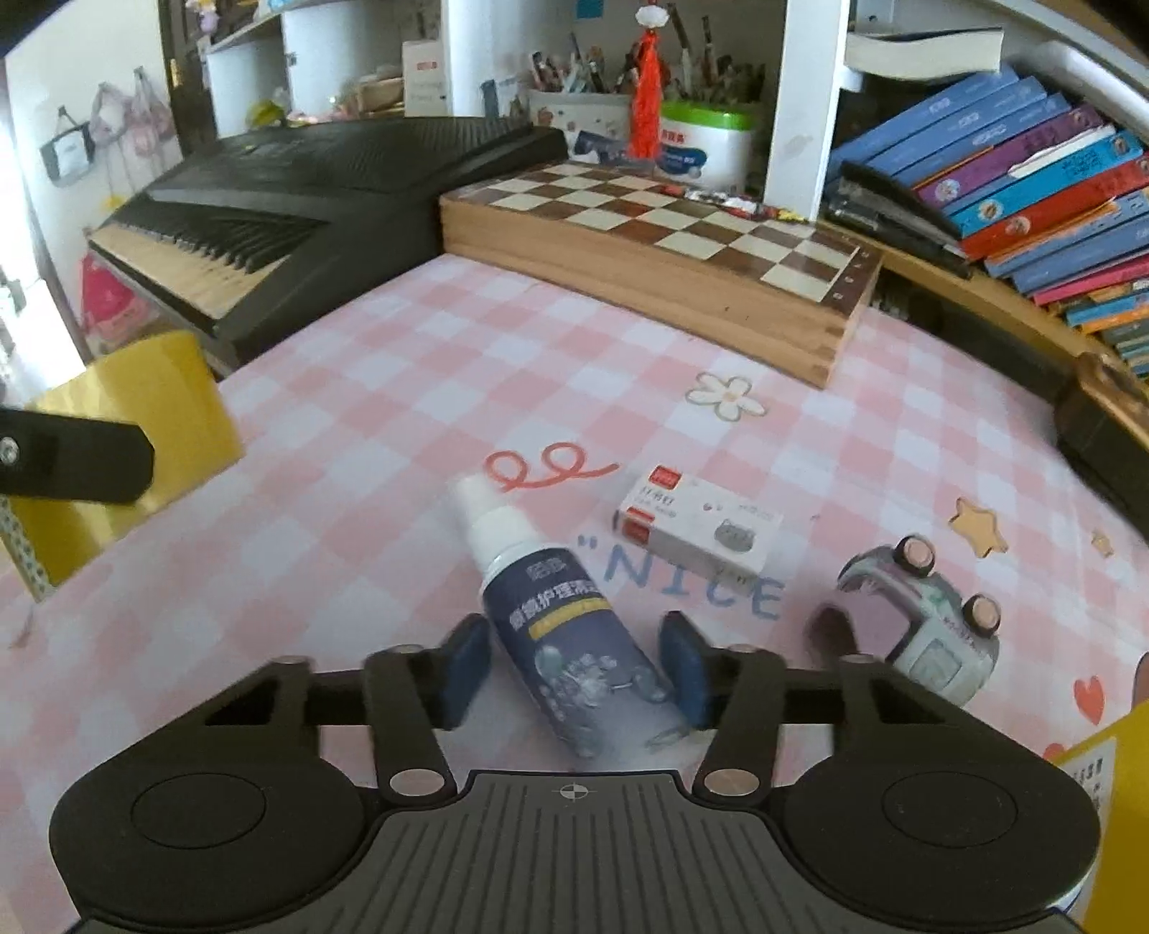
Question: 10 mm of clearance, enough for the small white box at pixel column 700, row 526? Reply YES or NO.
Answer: NO

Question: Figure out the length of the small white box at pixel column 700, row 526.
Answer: ~54 mm

